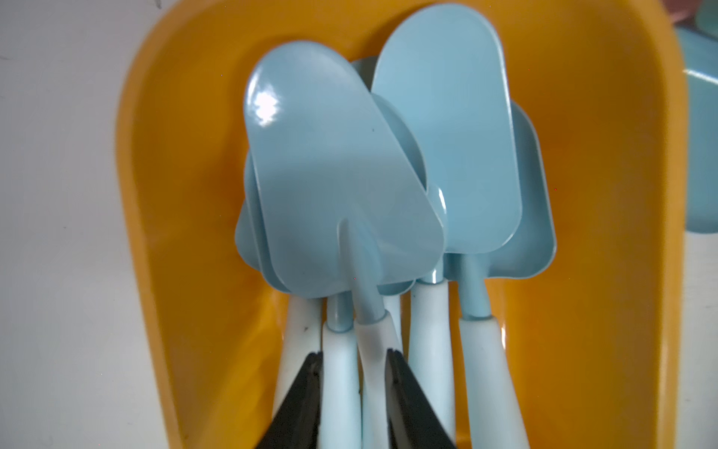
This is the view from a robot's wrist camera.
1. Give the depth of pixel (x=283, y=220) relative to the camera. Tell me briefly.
Pixel (x=283, y=220) has a depth from the camera of 9.9cm.
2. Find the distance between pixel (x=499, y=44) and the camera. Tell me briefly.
The distance from the camera to pixel (x=499, y=44) is 8.0cm.
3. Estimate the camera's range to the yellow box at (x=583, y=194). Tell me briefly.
Measured from the camera, the yellow box at (x=583, y=194) is 9.1cm away.
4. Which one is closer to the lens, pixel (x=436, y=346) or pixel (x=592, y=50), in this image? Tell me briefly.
For pixel (x=436, y=346) versus pixel (x=592, y=50), closer to the camera is pixel (x=592, y=50).
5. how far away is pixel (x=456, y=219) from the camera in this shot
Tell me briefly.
Relative to the camera, pixel (x=456, y=219) sits at a depth of 10.0cm.
